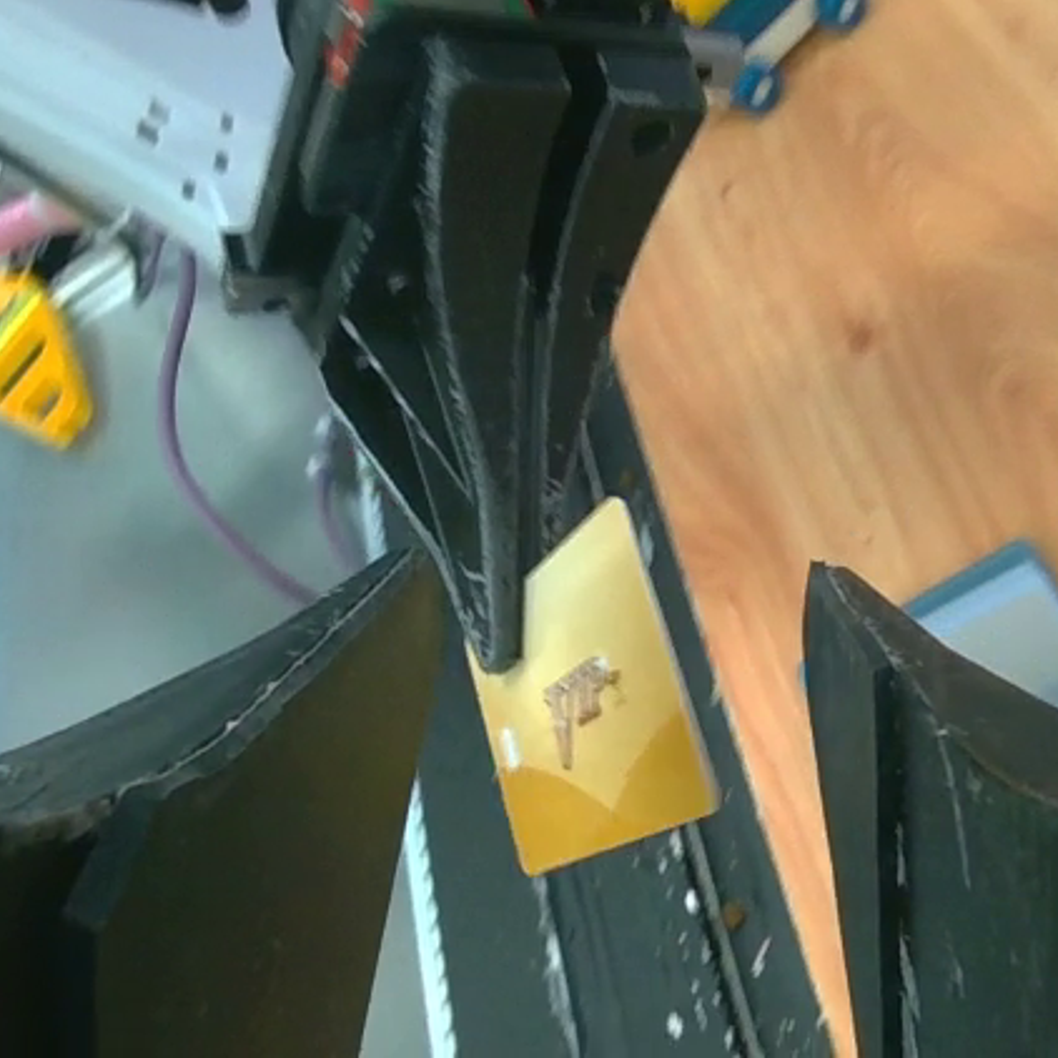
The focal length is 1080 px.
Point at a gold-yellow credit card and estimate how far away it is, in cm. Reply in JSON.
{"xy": [592, 720], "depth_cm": 19.6}
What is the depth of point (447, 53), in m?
0.17
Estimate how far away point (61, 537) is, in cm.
71.7
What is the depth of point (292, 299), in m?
0.23
